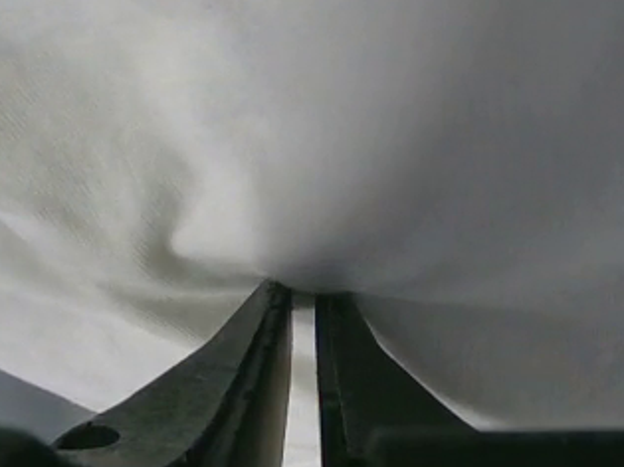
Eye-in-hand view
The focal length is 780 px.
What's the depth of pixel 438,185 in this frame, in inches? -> Roughly 4.1 in
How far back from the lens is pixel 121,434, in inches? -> Roughly 3.1 in
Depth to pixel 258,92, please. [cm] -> Roughly 9.8 cm
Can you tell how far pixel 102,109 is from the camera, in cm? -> Roughly 11.5 cm
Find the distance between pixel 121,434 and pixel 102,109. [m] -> Roughly 0.055 m
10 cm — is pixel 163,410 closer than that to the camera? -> Yes
